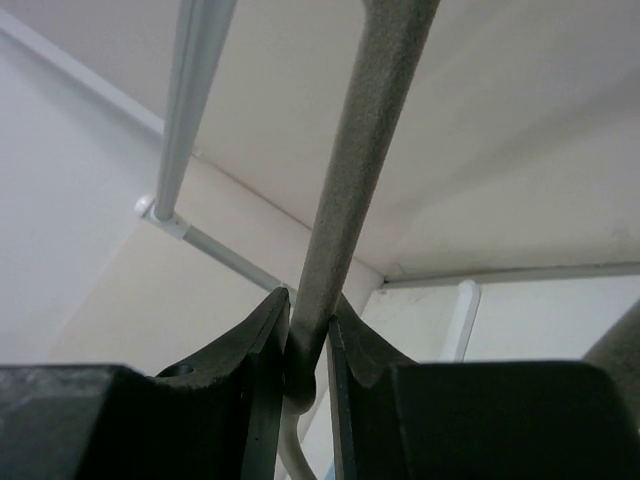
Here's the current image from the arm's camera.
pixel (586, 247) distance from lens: 50.3 centimeters
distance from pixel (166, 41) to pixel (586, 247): 65.6 centimeters
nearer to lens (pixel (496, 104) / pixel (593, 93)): pixel (593, 93)
